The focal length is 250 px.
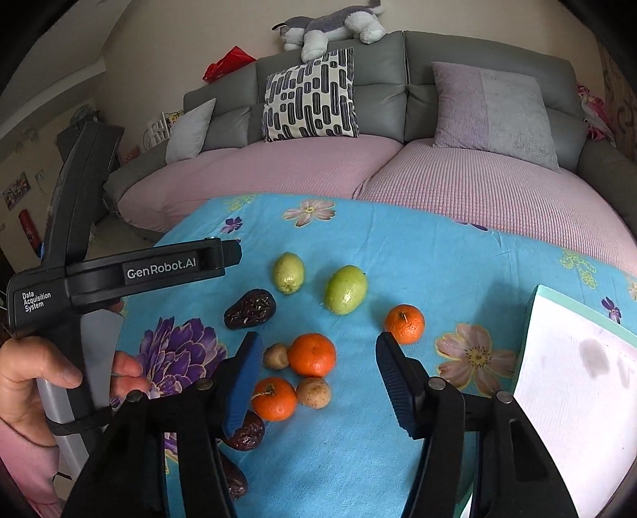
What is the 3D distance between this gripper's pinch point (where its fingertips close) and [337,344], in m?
0.09

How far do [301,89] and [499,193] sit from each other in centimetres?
74.0

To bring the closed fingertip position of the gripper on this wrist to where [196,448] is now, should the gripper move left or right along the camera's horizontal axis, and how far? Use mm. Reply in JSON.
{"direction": "left", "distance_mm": 33}

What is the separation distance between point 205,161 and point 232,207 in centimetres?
71.9

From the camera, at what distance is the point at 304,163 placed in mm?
578

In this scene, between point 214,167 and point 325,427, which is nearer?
point 325,427

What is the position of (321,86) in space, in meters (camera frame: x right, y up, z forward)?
(0.015, 0.661, 0.673)

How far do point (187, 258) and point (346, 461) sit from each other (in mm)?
166

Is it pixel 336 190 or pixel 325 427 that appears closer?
pixel 325 427

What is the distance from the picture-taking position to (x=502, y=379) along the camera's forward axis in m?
0.15

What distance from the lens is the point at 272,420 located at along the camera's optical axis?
0.16 meters

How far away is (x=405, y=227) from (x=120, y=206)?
1651 mm

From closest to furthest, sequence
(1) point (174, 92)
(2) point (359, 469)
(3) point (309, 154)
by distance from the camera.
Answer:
(2) point (359, 469) → (3) point (309, 154) → (1) point (174, 92)

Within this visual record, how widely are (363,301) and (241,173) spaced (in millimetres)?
575

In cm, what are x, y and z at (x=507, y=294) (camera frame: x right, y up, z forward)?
(20.4, -2.1, 20.3)

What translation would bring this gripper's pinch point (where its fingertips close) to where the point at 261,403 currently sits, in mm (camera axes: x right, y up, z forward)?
(-42, -58, 30)

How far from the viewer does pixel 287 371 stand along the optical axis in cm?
19.8

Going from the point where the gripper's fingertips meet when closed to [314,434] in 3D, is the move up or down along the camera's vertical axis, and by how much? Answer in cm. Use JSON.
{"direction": "down", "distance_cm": 8.3}

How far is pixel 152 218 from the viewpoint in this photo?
0.91 meters

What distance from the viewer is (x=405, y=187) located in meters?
0.42

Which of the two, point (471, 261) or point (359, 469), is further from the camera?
point (471, 261)

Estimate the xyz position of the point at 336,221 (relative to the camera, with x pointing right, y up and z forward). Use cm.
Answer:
(2.7, 7.6, 34.7)

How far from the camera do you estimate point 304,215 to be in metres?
0.38

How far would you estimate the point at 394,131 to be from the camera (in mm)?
765

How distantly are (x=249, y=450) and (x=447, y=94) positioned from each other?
0.89 metres

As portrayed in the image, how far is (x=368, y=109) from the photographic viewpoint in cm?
73.9

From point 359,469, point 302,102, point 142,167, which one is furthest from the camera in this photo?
point 142,167
